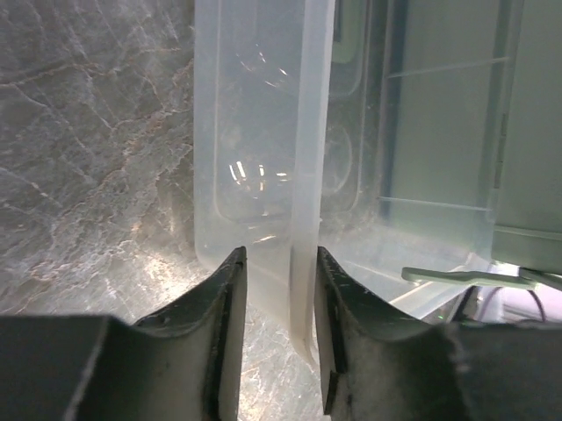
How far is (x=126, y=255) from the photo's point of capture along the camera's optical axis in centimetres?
17.4

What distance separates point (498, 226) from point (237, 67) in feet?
0.639

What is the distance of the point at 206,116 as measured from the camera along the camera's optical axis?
0.197 metres

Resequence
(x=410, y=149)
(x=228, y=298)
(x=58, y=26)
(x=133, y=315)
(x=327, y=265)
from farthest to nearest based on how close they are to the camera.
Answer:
1. (x=410, y=149)
2. (x=133, y=315)
3. (x=58, y=26)
4. (x=327, y=265)
5. (x=228, y=298)

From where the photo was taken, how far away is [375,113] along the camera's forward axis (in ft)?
1.037

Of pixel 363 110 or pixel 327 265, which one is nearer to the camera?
pixel 327 265

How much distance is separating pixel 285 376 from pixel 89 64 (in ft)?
0.837

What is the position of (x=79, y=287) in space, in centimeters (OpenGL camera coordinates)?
(-9.7, -3.6, -16.1)

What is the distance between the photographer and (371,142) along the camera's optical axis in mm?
320

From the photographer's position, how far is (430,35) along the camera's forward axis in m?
0.268

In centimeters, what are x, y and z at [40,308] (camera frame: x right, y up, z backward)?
(-10.9, -4.3, -15.1)

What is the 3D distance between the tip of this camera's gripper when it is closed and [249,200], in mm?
86

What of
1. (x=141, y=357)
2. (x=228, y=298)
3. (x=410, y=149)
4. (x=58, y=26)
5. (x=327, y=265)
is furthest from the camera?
(x=410, y=149)

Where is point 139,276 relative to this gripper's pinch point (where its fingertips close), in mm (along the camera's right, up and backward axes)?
(-76, -15, -32)

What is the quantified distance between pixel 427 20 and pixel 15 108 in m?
0.279

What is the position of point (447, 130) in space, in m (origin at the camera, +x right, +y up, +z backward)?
(0.126, 0.064, -0.268)

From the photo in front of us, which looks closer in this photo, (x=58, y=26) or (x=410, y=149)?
(x=58, y=26)

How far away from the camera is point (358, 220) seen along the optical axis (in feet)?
1.060

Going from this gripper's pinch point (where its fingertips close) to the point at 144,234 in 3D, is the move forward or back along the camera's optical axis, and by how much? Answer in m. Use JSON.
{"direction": "forward", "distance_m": 0.031}

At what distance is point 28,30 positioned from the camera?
0.135 m

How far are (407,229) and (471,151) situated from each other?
95 mm

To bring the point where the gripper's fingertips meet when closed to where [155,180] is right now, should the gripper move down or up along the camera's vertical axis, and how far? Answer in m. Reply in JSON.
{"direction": "up", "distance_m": 0.036}

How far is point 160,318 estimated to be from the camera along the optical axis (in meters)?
0.076

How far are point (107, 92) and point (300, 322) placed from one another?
135 mm

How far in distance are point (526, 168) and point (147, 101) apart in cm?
22.5

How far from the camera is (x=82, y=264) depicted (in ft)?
0.526
